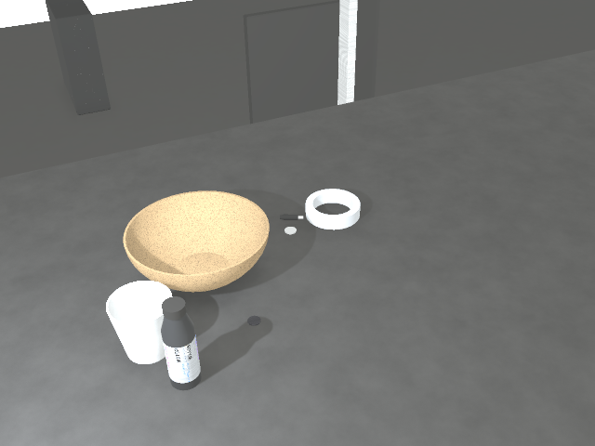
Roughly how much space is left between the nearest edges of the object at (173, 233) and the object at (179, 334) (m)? ~0.097 metres
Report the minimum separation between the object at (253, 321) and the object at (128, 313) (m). ~0.117 metres
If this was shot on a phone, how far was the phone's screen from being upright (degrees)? ~35°
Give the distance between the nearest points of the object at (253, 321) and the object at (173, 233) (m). ~0.061 metres
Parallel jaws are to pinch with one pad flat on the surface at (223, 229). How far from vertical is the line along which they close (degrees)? ~44°
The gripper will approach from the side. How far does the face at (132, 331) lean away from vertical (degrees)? ~9°
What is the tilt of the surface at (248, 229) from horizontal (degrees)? ~52°
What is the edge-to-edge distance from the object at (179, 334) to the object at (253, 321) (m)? ~0.111 metres
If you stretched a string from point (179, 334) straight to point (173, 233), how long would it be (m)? ~0.332 metres
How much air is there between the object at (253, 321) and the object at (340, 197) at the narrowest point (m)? ~0.255 metres
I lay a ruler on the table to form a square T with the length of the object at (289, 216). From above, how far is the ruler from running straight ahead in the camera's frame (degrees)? ~2°
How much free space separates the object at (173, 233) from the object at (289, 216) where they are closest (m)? ~0.099 metres
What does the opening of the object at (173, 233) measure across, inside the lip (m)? ~0.225 metres
